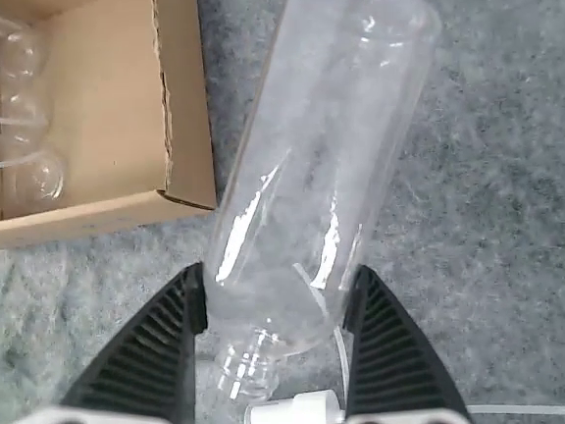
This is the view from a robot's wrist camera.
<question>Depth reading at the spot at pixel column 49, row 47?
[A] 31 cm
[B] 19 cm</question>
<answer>A</answer>
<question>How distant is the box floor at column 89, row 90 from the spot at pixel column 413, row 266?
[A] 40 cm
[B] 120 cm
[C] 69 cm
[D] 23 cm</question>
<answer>D</answer>
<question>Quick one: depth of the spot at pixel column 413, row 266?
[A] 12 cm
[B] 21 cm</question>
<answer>B</answer>
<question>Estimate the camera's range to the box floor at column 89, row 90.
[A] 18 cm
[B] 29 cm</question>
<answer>B</answer>
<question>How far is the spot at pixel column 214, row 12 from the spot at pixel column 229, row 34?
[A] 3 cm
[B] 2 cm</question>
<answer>B</answer>
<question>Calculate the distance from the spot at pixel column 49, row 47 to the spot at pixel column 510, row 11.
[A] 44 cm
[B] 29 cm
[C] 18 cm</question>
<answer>B</answer>
